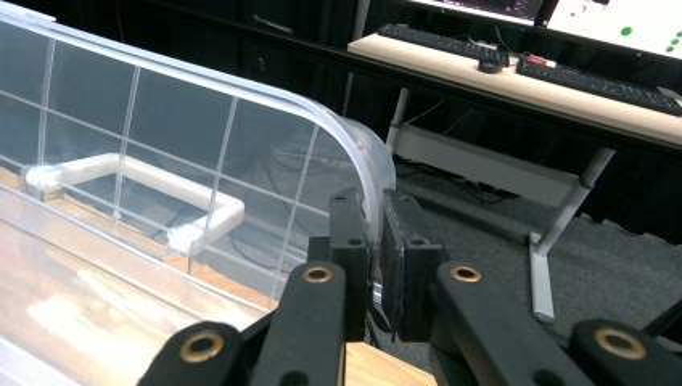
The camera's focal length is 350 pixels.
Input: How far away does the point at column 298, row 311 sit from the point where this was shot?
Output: 0.06 m
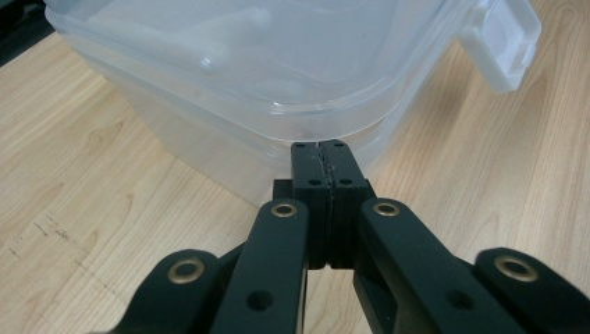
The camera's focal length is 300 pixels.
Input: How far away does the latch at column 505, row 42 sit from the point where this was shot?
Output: 0.19 m
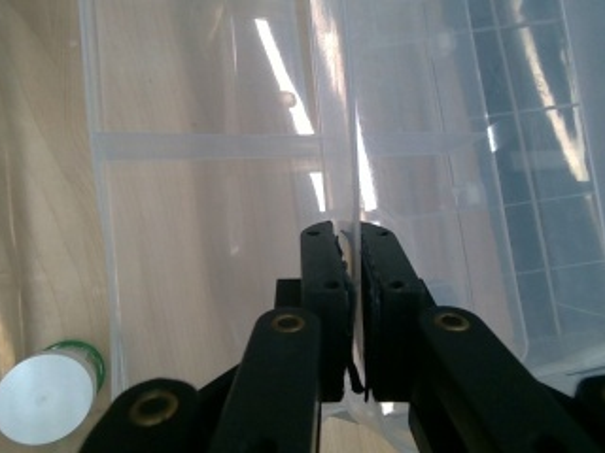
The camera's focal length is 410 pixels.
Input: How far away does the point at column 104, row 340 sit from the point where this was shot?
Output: 0.25 m
